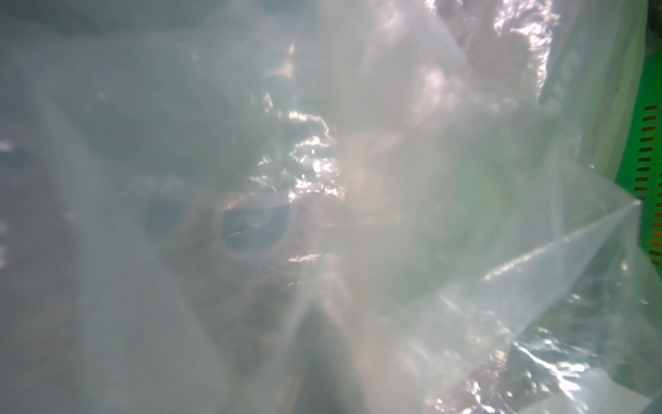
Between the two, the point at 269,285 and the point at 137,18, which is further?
the point at 269,285

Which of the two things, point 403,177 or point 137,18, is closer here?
point 137,18

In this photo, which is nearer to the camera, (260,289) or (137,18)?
(137,18)

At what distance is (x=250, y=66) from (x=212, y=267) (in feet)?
0.200

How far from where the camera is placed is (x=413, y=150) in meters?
0.088

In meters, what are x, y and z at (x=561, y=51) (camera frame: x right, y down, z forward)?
(0.136, -0.086, 0.134)

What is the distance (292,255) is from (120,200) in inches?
2.08

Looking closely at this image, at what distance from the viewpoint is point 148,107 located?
0.205 feet

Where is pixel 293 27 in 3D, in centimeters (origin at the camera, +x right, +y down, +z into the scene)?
(-1.0, -5.2, 7.0)

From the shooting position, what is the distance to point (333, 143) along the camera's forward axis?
83mm

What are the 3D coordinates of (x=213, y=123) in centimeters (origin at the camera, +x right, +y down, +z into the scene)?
(-3.3, -2.3, 6.8)

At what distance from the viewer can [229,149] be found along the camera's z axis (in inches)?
2.80

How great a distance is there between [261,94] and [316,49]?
22mm

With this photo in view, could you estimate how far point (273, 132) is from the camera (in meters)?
0.075

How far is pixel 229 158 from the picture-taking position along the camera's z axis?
72mm

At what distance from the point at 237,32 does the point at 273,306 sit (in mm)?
82

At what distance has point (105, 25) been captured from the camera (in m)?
0.057

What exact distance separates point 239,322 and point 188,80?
0.073 metres

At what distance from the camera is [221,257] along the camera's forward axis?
0.257 feet

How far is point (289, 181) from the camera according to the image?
0.267 feet
